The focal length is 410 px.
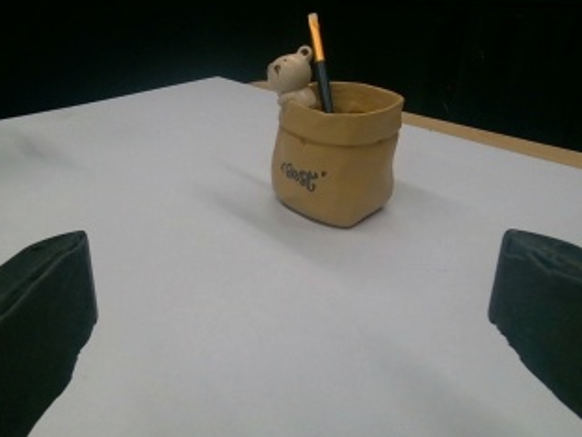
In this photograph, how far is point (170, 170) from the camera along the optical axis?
0.355 metres

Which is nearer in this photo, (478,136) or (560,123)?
(478,136)

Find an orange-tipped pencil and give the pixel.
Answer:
(317,58)

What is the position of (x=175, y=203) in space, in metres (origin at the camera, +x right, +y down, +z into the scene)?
(-0.088, -0.011, 0.301)

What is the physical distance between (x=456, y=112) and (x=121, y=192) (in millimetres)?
1502

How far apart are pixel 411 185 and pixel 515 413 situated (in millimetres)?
196

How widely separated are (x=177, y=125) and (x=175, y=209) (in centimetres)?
20.1

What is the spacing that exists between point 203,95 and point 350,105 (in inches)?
13.51

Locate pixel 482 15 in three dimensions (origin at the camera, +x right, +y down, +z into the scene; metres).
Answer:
(0.496, -0.529, 1.095)

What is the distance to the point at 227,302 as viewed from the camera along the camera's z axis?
20.9 cm

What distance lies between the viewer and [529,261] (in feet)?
0.264

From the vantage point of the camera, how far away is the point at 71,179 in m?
0.338

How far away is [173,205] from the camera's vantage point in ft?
0.982

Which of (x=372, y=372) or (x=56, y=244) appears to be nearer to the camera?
(x=56, y=244)

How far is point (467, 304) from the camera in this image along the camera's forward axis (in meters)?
0.212

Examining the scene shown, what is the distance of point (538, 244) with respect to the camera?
8.1cm

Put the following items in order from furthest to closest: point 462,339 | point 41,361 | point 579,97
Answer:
point 579,97 → point 462,339 → point 41,361

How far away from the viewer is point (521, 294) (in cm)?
8.2
